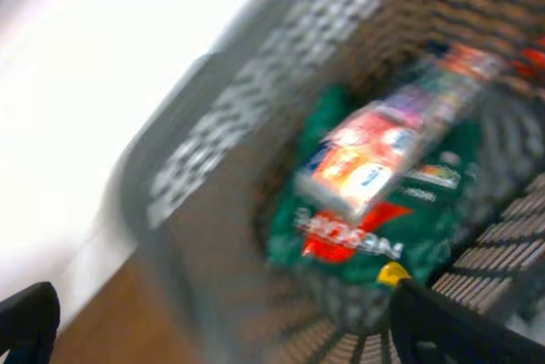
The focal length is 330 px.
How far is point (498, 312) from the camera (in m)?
0.176
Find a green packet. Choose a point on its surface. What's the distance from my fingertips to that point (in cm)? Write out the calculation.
Where the fingertips would meet: pixel (227, 299), depth ≈ 9.5 cm
Green packet: pixel (403, 233), depth ≈ 37.2 cm
Ahead = object depth - fingertip depth = 37.2 - 9.5 = 27.7 cm
Right of the fingertips ≈ 19.8 cm
Down from the fingertips ≈ 2.3 cm
Straight-line distance = sqrt(ahead^2 + right^2 + down^2) = sqrt(27.7^2 + 19.8^2 + 2.3^2) = 34.1 cm
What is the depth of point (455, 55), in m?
0.405
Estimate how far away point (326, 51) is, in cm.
37.6
